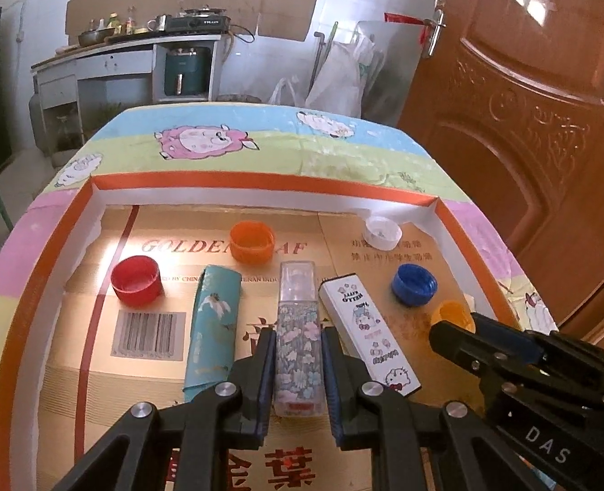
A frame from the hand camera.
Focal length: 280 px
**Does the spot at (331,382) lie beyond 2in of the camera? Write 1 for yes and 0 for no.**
1

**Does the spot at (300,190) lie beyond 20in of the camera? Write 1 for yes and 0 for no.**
0

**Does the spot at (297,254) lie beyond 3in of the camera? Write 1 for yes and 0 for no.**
1

